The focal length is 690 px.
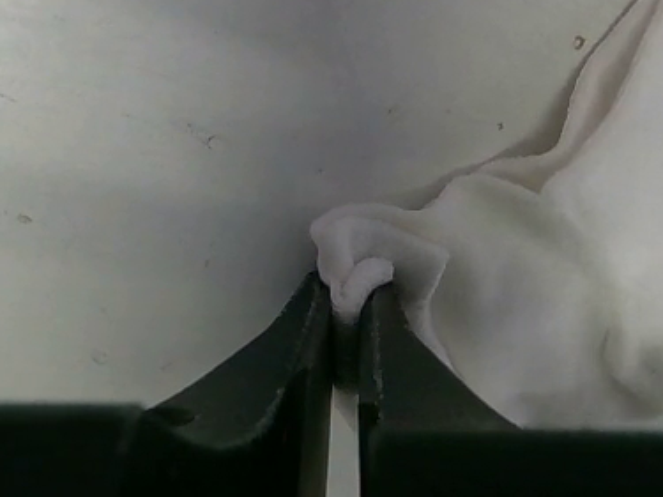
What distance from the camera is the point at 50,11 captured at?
0.109 meters

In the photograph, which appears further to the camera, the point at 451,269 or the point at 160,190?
the point at 451,269

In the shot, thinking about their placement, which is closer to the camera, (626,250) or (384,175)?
(384,175)

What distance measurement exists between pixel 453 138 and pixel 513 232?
2.9 cm

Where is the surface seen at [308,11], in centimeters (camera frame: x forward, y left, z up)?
(11.9, 0.4, 4.1)

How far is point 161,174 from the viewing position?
0.129 meters

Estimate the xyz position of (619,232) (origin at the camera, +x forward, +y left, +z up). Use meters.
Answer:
(0.165, -0.071, 0.004)

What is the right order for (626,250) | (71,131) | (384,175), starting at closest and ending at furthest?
(71,131), (384,175), (626,250)

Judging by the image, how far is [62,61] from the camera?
0.113 m

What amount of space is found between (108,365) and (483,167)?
0.295ft

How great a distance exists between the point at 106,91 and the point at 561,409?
0.491 feet

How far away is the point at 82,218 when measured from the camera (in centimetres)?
13.0

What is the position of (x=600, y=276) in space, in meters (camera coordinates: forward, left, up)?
(0.171, -0.068, -0.007)

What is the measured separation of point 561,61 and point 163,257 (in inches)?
3.51

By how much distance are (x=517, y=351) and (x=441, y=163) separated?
0.205ft

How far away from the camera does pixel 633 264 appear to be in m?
0.172

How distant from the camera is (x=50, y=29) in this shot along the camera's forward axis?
4.35 inches

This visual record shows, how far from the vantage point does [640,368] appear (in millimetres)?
192

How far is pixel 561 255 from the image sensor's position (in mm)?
164

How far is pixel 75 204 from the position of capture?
0.421 feet

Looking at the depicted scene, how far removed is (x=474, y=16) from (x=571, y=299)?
0.081m

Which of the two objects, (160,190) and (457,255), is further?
(457,255)

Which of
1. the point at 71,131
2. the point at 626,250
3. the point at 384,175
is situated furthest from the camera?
the point at 626,250
